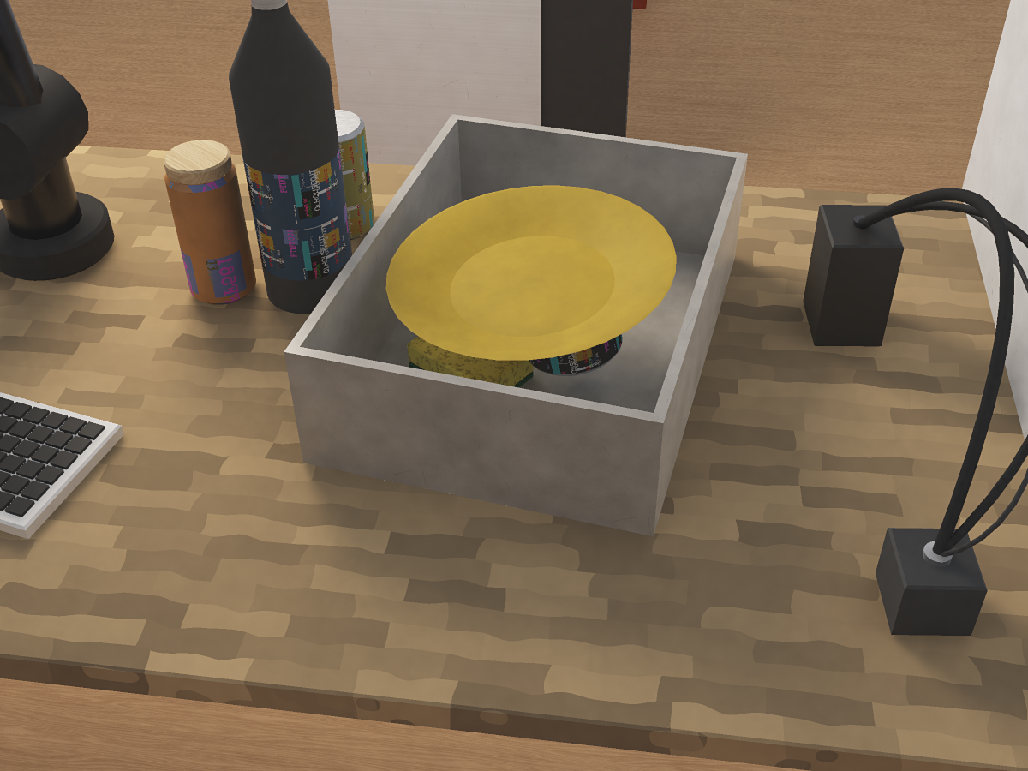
- the jar located at x=210, y=221 grip opening (meters): 0.06
- the jar located at x=210, y=221 size along longest axis (meters): 0.16
